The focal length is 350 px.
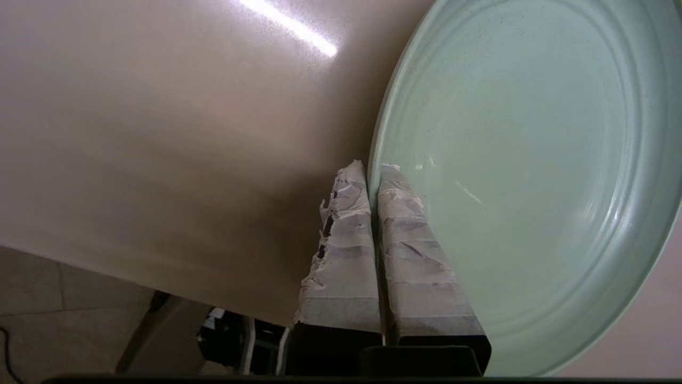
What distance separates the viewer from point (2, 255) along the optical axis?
0.90 meters

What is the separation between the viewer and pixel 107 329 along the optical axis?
3.406 ft

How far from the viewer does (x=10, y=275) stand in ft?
3.02

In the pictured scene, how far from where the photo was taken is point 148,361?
83.9 cm

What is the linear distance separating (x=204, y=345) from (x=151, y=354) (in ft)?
0.40

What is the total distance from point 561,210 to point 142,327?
0.96m

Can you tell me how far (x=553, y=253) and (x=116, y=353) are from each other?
1.27 meters

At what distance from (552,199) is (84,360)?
132.9 cm

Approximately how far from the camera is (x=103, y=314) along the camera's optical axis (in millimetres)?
1022

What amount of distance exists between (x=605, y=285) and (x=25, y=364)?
4.605ft

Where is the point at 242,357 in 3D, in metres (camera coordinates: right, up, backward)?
(-0.240, -0.384, -0.825)

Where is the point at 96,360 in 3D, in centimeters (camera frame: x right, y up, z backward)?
(-75.8, -50.3, -105.2)

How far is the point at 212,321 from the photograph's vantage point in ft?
2.93

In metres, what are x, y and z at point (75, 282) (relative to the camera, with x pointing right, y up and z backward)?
(-0.760, -0.243, -0.975)

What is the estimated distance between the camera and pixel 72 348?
1022 millimetres

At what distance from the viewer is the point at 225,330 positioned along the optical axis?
3.227ft

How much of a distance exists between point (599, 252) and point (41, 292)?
1.27 meters

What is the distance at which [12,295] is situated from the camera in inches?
36.75
